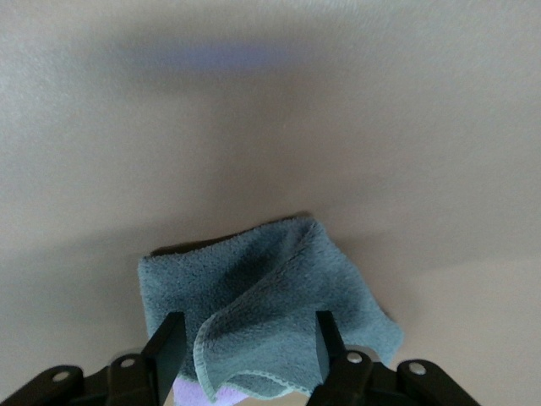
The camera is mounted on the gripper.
Query: How far is the spot at pixel x=259, y=320 from me, looking through this camera?
[A] 23 inches
[B] 12 inches
[C] 6 inches
Result: C
Query: Estimate the distance between the camera and the spot at pixel x=325, y=331.
[A] 3 inches
[B] 5 inches
Result: B
Query: Please give distance of the spot at pixel x=63, y=236 from the spot at pixel x=325, y=331.
[A] 6 inches
[B] 11 inches
Result: A
